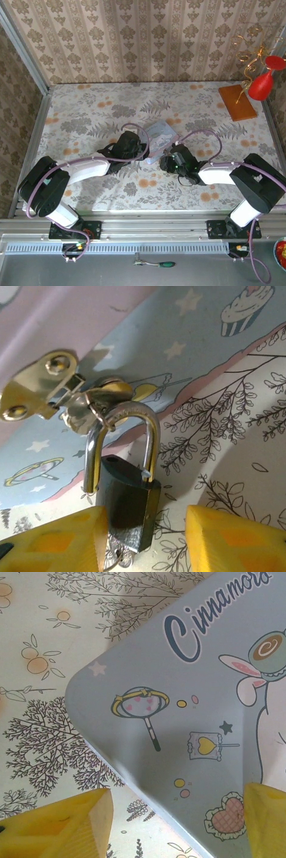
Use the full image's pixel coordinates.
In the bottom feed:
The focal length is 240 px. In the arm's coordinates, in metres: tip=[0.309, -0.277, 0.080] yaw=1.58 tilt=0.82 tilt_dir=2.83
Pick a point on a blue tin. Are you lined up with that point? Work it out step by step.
Blue tin: pixel (219, 686)
Going straight down, the gripper lands at: (175, 798)
Offset right in the picture ≈ 0.020 m
Offset up in the picture ≈ 0.049 m
Picture right, in the arm's axes = (cos(yaw), sin(yaw)) = (cos(1.58), sin(1.58)) = (-0.009, 1.000)
Picture up, in the arm's axes = (-sin(yaw), cos(yaw)) = (-1.000, -0.009)
Move = offset right * picture right + offset up * picture up = 0.020 * (-0.009, 1.000) + 0.049 * (-1.000, -0.009) = (-0.049, 0.020) m
Goal = tip + move = (0.309, -0.277) + (-0.049, 0.020) = (0.260, -0.257) m
Distance to move = sqrt((-0.049)^2 + 0.020^2) = 0.053 m
Lined up (within 0.02 m)? 0.053 >= 0.02, so no
